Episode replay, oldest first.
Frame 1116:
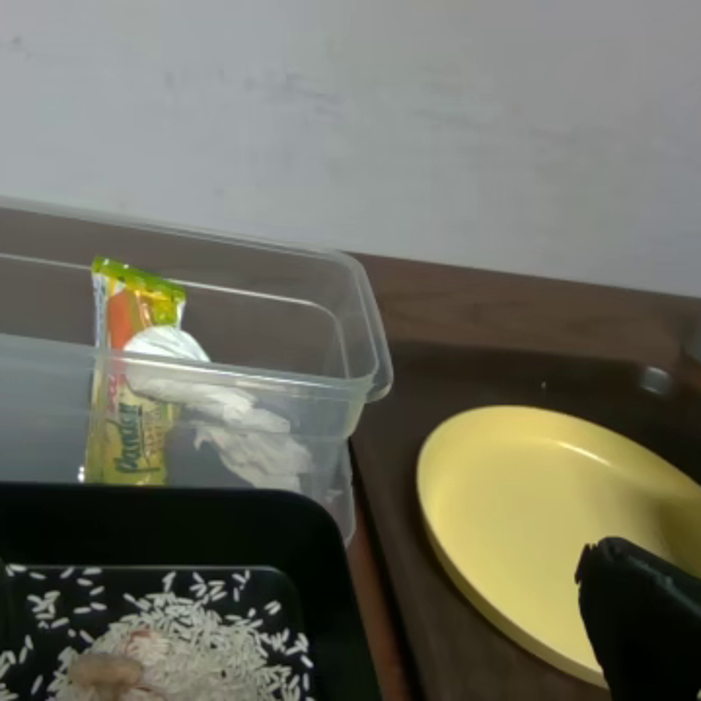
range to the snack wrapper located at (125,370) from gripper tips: 0.17 m
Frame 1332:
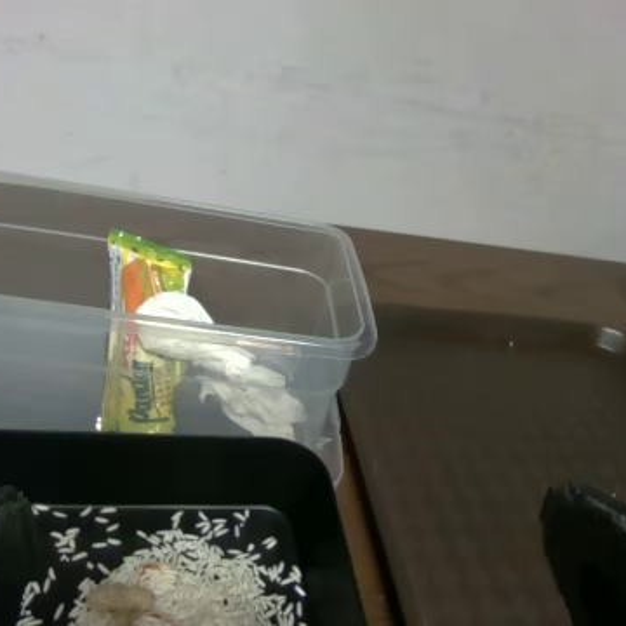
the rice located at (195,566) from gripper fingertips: 0.18 m
